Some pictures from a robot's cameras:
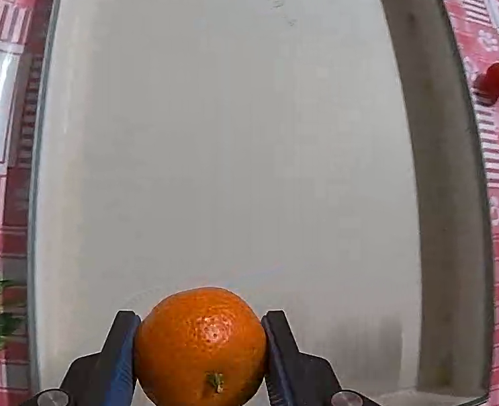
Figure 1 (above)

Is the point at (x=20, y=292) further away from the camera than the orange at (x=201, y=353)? Yes
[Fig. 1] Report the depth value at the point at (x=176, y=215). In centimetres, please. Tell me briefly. Roughly 19.3 cm from the viewpoint.
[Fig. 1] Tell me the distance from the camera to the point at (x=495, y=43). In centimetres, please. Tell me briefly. I'd estimate 25.3 cm.
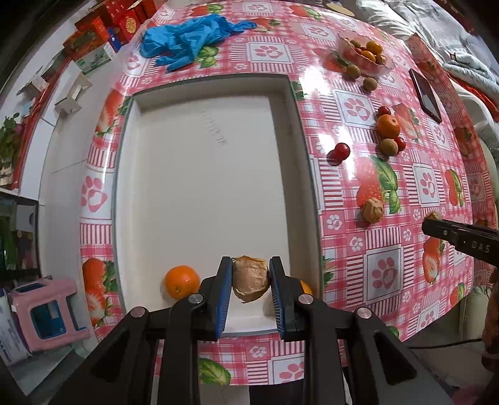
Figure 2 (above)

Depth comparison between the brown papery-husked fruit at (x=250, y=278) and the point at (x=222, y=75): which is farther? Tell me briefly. The point at (x=222, y=75) is further away.
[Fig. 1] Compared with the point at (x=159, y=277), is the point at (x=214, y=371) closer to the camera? Yes
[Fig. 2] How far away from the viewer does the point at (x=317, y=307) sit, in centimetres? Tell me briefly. 7.2 cm or so.
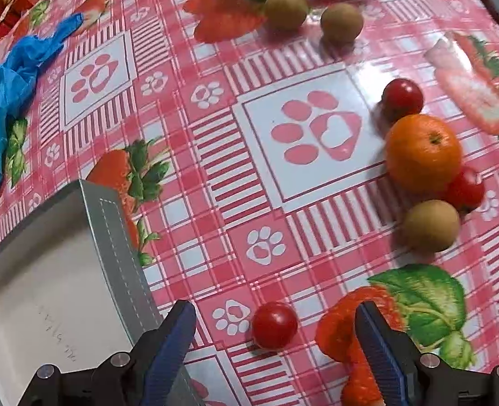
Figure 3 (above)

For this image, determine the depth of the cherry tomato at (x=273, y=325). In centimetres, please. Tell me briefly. I'd say 11.4 cm.
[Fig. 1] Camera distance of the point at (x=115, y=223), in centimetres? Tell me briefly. Depth: 18.8 cm.
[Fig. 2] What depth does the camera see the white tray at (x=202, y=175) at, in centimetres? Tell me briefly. Roughly 21.1 cm.
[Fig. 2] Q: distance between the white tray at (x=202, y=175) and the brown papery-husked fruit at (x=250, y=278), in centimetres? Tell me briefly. I'd say 14.2 cm.
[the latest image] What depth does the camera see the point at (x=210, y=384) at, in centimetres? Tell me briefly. That's 12.9 cm.
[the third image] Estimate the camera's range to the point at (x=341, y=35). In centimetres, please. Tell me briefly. That's 13.9 cm.
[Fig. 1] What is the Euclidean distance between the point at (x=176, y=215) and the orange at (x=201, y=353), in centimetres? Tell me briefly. I get 10.4 cm.
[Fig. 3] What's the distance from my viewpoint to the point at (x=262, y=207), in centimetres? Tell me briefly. Its depth is about 14.1 cm.
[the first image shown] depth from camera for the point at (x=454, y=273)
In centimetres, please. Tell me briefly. Roughly 20.4 cm from the viewpoint.
